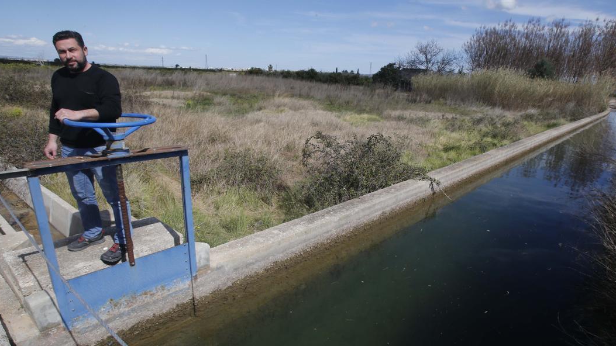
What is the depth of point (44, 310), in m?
2.34
